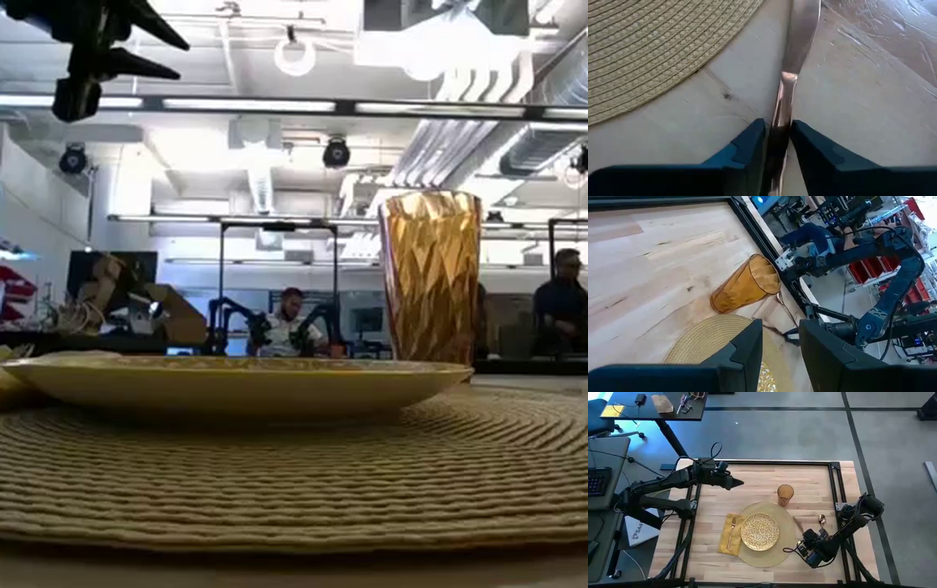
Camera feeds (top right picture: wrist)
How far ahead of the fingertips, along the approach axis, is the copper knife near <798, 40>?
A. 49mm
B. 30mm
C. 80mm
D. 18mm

D

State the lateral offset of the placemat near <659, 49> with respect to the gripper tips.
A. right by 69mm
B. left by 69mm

B

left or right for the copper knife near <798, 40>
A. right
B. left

A

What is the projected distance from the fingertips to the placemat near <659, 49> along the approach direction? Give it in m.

0.008m

